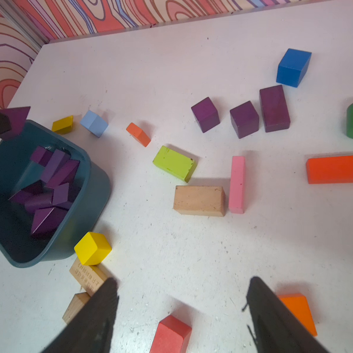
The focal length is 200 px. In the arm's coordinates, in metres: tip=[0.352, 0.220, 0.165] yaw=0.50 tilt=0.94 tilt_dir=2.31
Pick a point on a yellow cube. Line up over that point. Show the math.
Yellow cube: pixel (91, 248)
Going straight down, the gripper lands at: (223, 281)
Gap right in the image: about -0.169 m
Gap up in the image: about 0.037 m
Image right, in the arm's axes = (cos(yaw), sin(yaw)) = (cos(0.50), sin(0.50)) = (0.878, 0.479)
Image up, in the arm's axes = (-sin(yaw), cos(yaw)) = (-0.479, 0.878)
Move = gap right * image right + gap up * image up = -0.169 * (0.878, 0.479) + 0.037 * (-0.479, 0.878) = (-0.166, -0.048) m
New position = tip + move = (0.352, 0.220) + (-0.166, -0.048) = (0.186, 0.172) m
Length of the move = sqrt((-0.166)^2 + (-0.048)^2) = 0.173 m
Already lined up (within 0.02 m)? 0.173 >= 0.02, so no
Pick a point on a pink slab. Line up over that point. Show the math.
Pink slab: pixel (237, 183)
Going straight down, the gripper lands at: (223, 281)
Gap right in the image: about 0.028 m
Gap up in the image: about 0.099 m
Image right, in the arm's axes = (cos(yaw), sin(yaw)) = (cos(0.50), sin(0.50)) = (0.878, 0.479)
Image up, in the arm's axes = (-sin(yaw), cos(yaw)) = (-0.479, 0.878)
Move = gap right * image right + gap up * image up = 0.028 * (0.878, 0.479) + 0.099 * (-0.479, 0.878) = (-0.023, 0.100) m
New position = tip + move = (0.352, 0.220) + (-0.023, 0.100) = (0.329, 0.320) m
Length of the move = sqrt((-0.023)^2 + 0.100^2) = 0.103 m
Already lined up (within 0.02 m)? 0.103 >= 0.02, so no
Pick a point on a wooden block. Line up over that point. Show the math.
Wooden block: pixel (199, 200)
Going straight down, the gripper lands at: (223, 281)
Gap right in the image: about -0.018 m
Gap up in the image: about 0.084 m
Image right, in the arm's axes = (cos(yaw), sin(yaw)) = (cos(0.50), sin(0.50)) = (0.878, 0.479)
Image up, in the arm's axes = (-sin(yaw), cos(yaw)) = (-0.479, 0.878)
Move = gap right * image right + gap up * image up = -0.018 * (0.878, 0.479) + 0.084 * (-0.479, 0.878) = (-0.056, 0.065) m
New position = tip + move = (0.352, 0.220) + (-0.056, 0.065) = (0.296, 0.285) m
Length of the move = sqrt((-0.056)^2 + 0.065^2) = 0.086 m
Already lined up (within 0.02 m)? 0.086 >= 0.02, so no
